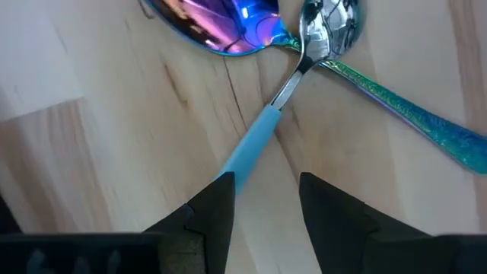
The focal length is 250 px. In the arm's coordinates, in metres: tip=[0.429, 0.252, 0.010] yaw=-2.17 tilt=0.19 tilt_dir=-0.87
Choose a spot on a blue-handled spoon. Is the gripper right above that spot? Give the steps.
Blue-handled spoon: pixel (251, 141)
Spot straight below the gripper: (265, 174)
Error right in the picture ≈ -0.007 m
Error up in the picture ≈ 0.018 m
Picture right, in the arm's axes = (cos(yaw), sin(yaw)) = (cos(-2.17), sin(-2.17)) = (-0.564, -0.826)
Picture up, in the arm's axes = (-sin(yaw), cos(yaw)) = (0.826, -0.564)
Move = error right · picture right + error up · picture up = -0.007 · (-0.564, -0.826) + 0.018 · (0.826, -0.564) = (0.019, -0.004) m
Target = tip + move = (0.429, 0.252) + (0.019, -0.004) = (0.448, 0.248) m
Distance to move = √(0.019² + (-0.004)²) = 0.019 m
Lined up (within 0.02 m)? 0.019 < 0.02, so yes
